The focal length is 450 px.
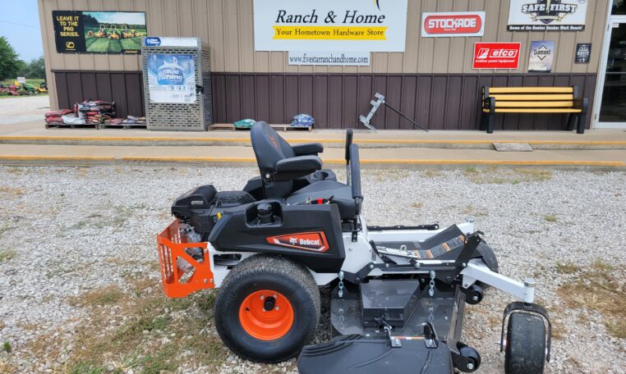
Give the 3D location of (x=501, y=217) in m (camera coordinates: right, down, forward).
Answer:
(2.14, 0.35, 5.12)

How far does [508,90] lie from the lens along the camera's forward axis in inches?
376

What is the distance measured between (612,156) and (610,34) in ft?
11.0

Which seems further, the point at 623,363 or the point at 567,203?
the point at 567,203

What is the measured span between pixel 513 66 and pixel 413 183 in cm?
486

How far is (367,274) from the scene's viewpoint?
2.73m

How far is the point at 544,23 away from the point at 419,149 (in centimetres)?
407

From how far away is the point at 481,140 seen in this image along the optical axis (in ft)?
28.5

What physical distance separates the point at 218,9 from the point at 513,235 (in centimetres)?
778

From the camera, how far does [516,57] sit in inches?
379

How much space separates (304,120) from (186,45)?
2.82 meters

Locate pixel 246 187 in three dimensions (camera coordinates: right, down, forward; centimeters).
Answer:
(-54, 0, 363)

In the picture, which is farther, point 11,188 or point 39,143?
point 39,143

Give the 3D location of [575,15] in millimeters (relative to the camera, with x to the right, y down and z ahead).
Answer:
(5484, -3579, 9430)

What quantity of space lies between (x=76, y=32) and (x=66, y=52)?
52cm

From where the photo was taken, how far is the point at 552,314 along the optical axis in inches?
123

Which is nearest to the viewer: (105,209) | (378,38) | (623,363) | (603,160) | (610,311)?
(623,363)

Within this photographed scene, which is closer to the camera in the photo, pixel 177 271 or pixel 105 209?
pixel 177 271

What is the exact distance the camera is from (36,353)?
2.68 metres

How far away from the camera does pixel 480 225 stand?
16.0 ft

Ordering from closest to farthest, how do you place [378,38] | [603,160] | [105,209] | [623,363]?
1. [623,363]
2. [105,209]
3. [603,160]
4. [378,38]

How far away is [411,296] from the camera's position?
2.65m

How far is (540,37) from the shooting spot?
9.54 m
